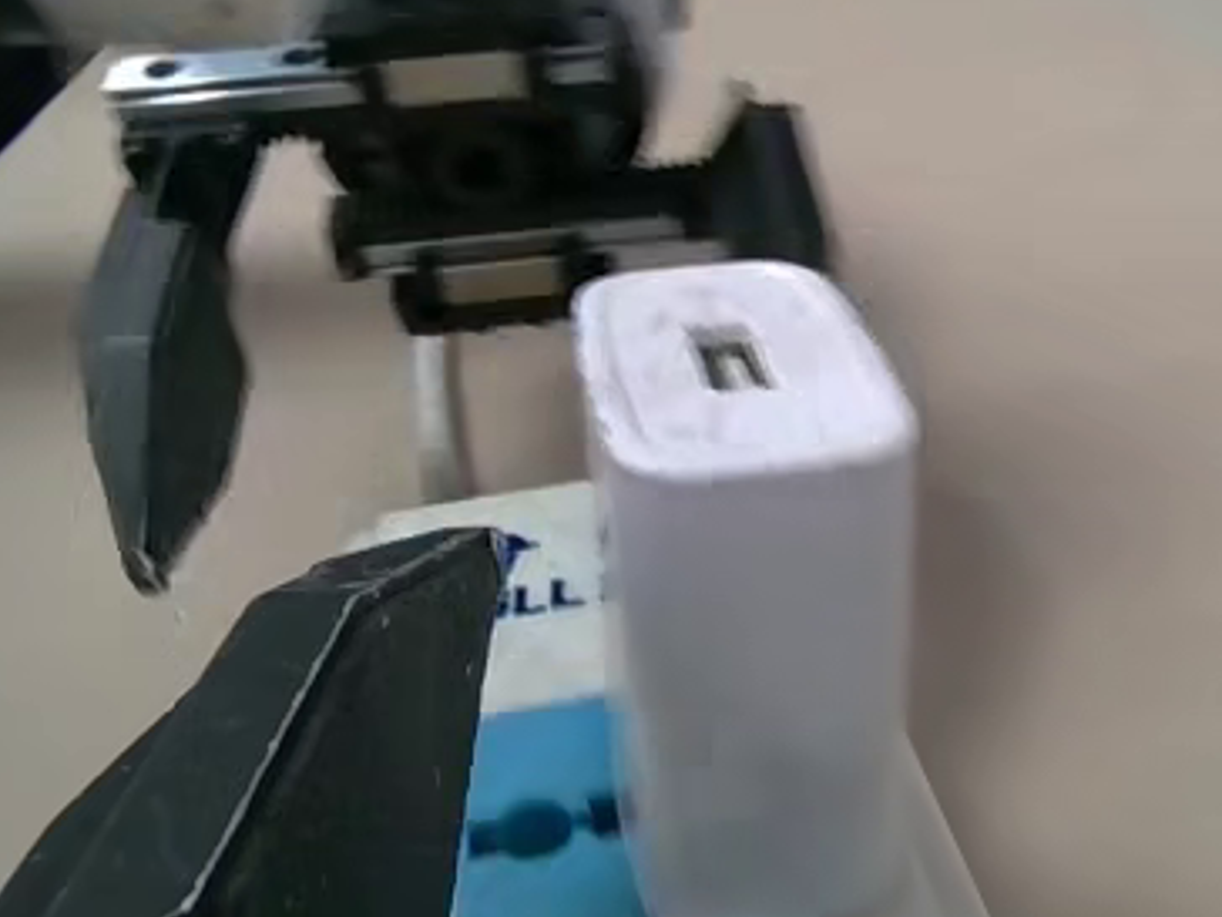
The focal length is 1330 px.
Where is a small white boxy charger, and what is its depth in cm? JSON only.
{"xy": [746, 408], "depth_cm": 11.1}
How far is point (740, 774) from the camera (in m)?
0.117
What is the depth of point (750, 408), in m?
0.111
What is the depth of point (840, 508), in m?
0.106
